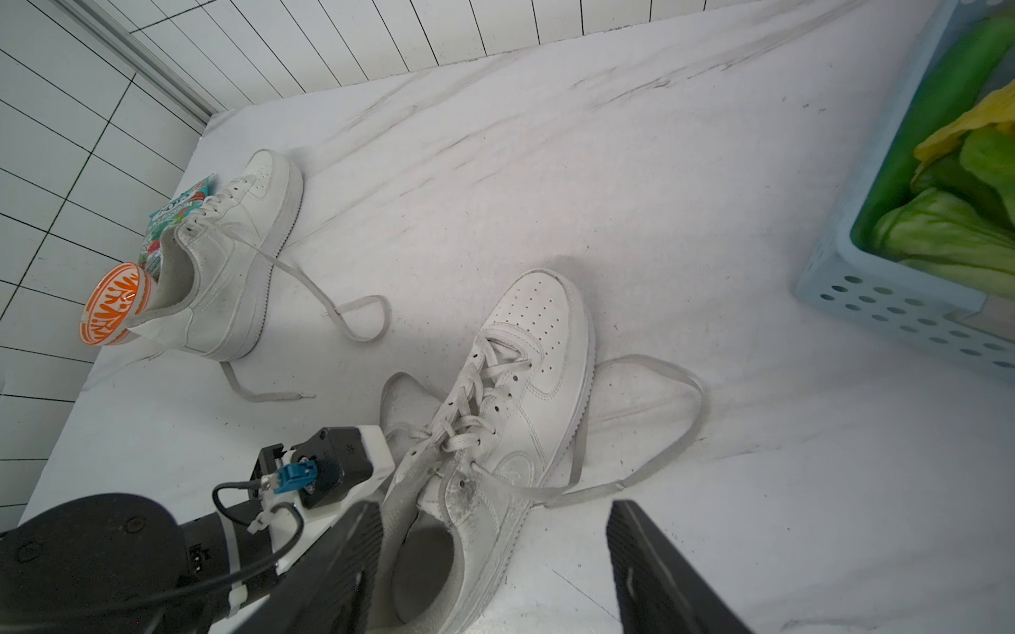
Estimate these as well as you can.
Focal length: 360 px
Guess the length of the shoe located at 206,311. 0.267 metres.
